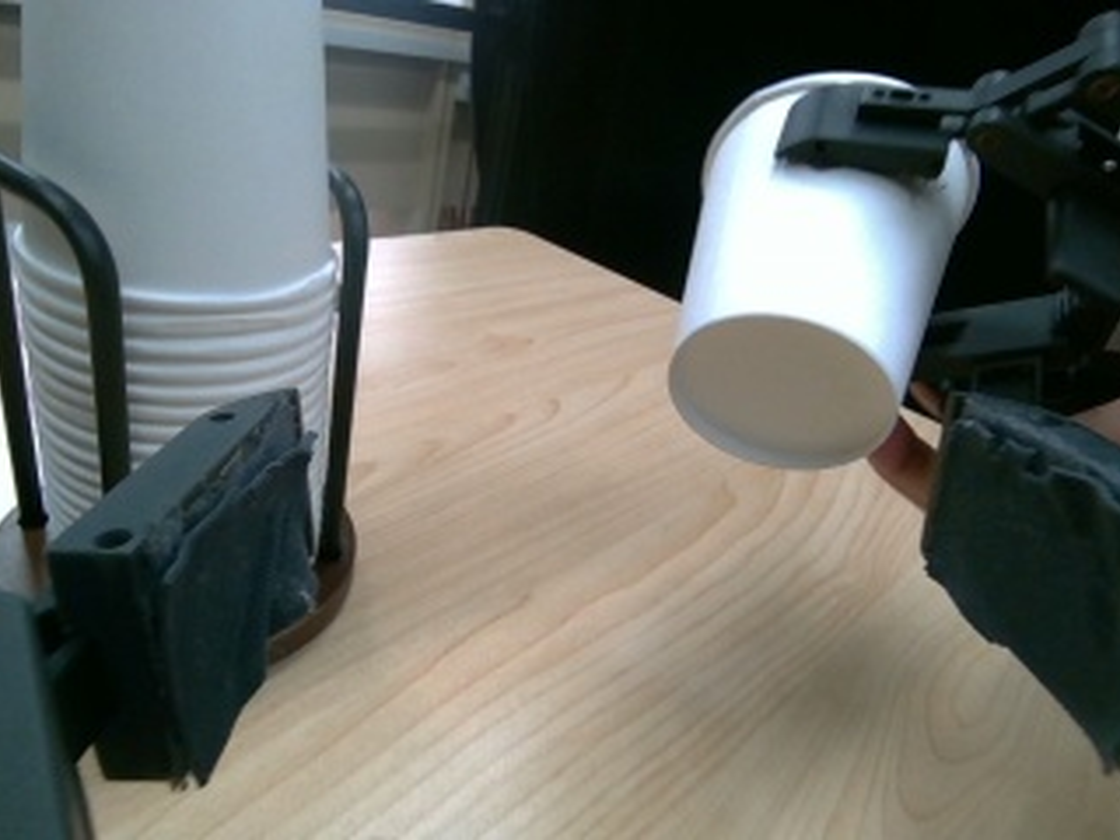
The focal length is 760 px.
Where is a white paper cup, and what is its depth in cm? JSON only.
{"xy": [824, 239], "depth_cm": 16.9}
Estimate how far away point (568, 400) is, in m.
0.41
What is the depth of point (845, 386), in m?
0.18
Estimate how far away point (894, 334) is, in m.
0.17
